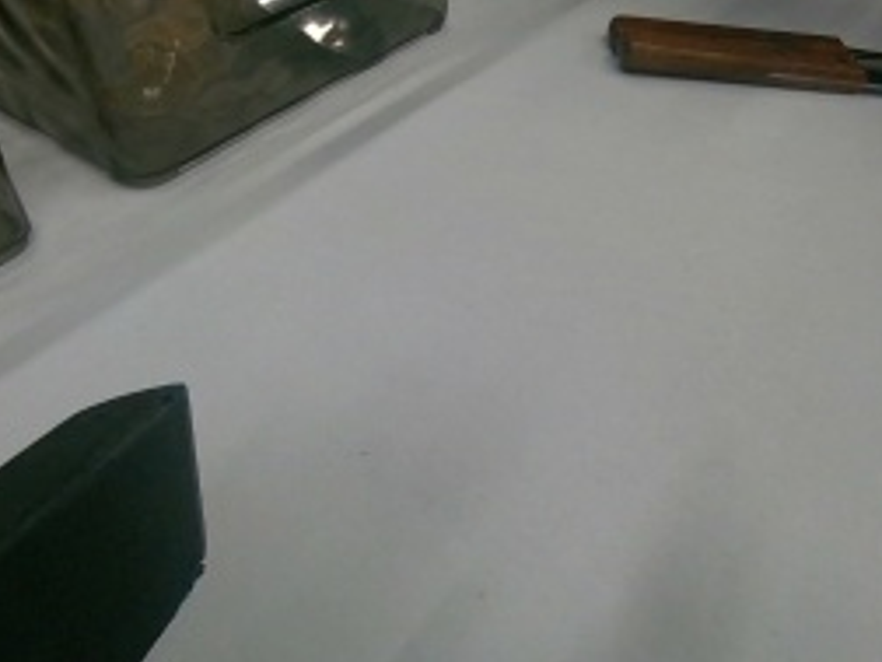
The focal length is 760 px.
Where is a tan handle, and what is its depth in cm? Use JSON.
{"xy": [663, 47], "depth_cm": 28.3}
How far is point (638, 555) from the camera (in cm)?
15.7
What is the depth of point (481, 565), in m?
0.15
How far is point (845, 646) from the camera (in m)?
0.15
